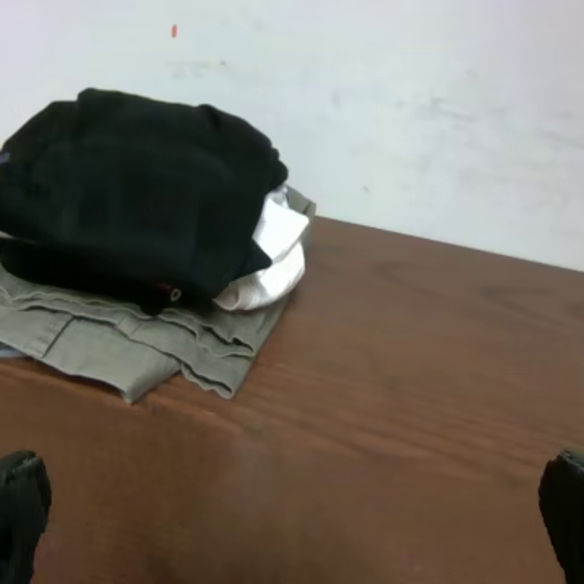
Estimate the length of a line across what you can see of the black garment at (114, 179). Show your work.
True size ≈ 18.5 cm
Endpoints: (2, 151), (258, 217)
Size in the image = √((258 − 2)² + (217 − 151)²) = 264 px
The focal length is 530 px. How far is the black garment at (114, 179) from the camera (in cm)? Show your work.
Depth = focal length × true size / size in the image = 530 × 18.5 / 264 = 37.1 cm
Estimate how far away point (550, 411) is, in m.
0.389
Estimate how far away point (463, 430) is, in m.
0.355
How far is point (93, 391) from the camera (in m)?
0.324
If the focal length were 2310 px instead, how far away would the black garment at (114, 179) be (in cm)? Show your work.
Depth = focal length × true size / size in the image = 2310 × 18.5 / 264 = 161.9 cm
